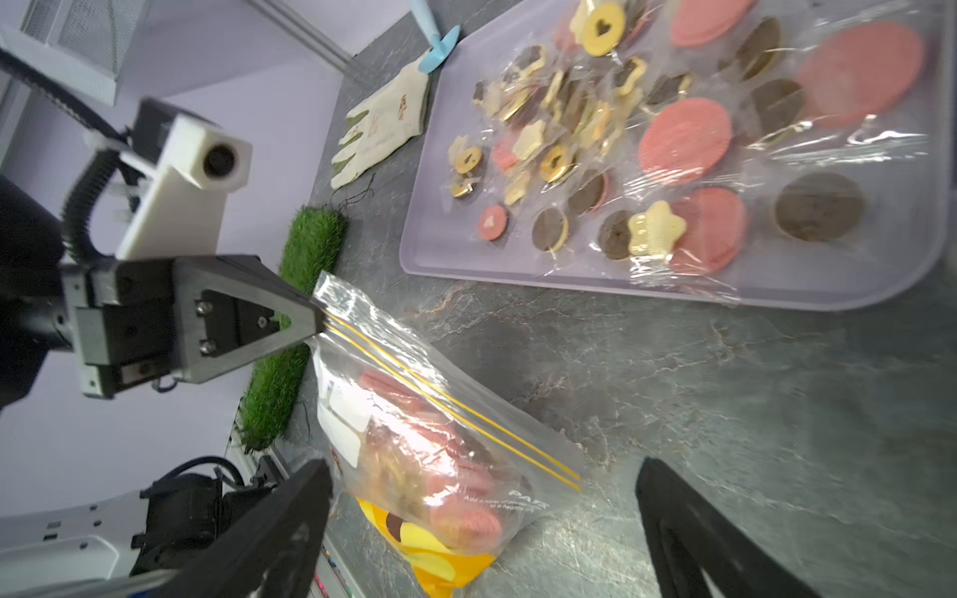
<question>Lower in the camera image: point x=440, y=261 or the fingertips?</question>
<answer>The fingertips</answer>
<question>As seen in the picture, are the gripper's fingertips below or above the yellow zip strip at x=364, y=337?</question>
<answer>Below</answer>
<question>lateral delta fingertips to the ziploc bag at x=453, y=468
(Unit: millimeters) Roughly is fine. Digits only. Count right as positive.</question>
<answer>-14</answer>
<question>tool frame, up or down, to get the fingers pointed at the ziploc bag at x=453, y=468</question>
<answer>down</answer>
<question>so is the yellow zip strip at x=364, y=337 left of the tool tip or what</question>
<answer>Yes</answer>
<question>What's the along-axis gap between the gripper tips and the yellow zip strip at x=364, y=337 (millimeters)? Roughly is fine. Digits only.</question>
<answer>83</answer>
